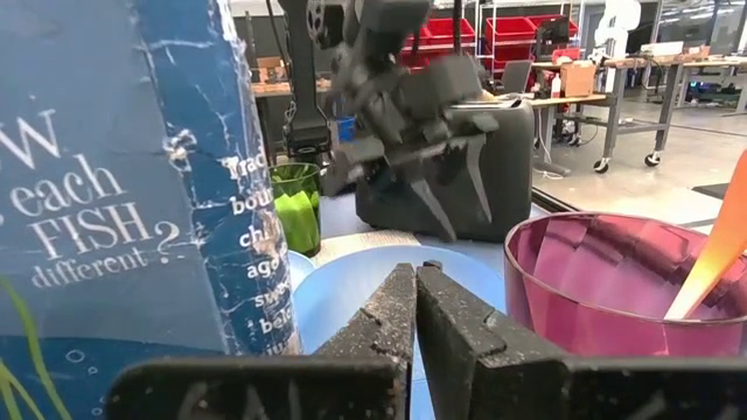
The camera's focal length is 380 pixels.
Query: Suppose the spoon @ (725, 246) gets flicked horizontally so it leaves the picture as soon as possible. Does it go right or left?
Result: Right.
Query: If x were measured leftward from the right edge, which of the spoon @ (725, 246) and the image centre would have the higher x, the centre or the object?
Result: The centre.
